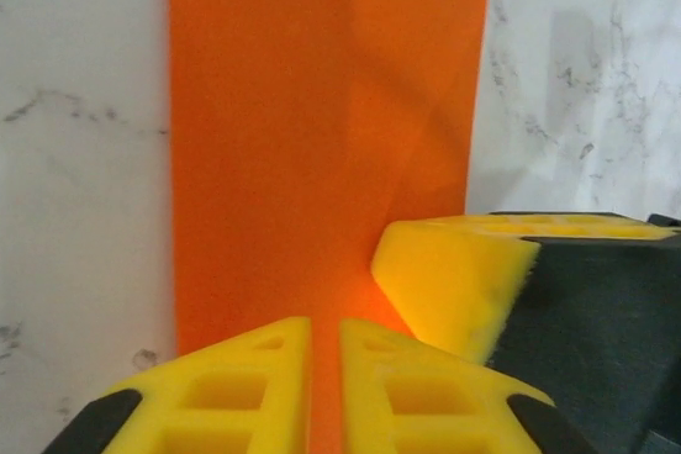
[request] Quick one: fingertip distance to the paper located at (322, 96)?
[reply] about 2.0 inches
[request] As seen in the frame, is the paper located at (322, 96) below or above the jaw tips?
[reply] above
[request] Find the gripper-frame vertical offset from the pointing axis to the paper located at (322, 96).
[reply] up: 1.5 inches
